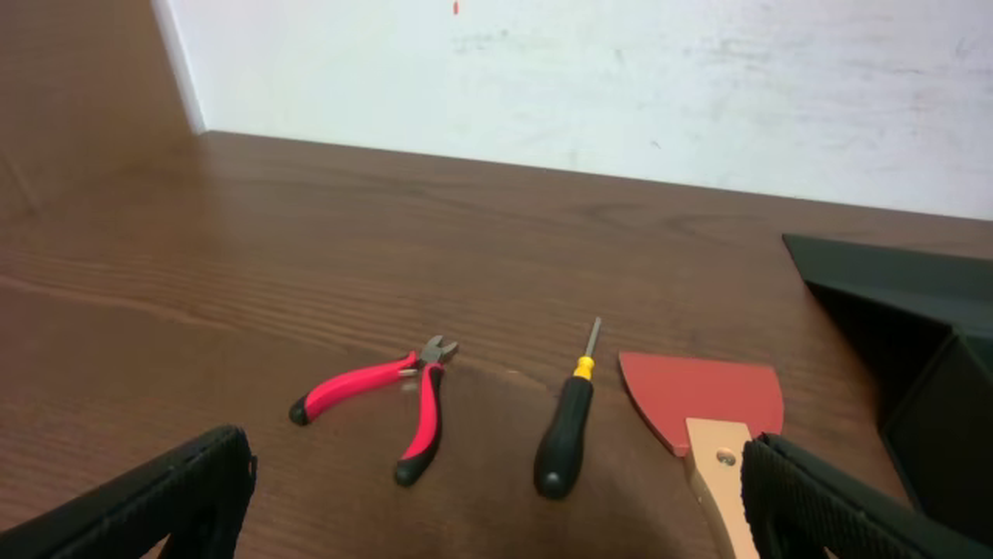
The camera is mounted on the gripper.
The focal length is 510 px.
Query: If one sentence says the rounded orange-red blade is not left of centre and another says the rounded orange-red blade is not right of centre, which sentence is wrong, the second or the first?
1. the second 2. the first
Result: 1
Query: Should the operator aim the camera further left or right to frame the rounded orange-red blade in the middle?
1. right 2. left
Result: 1
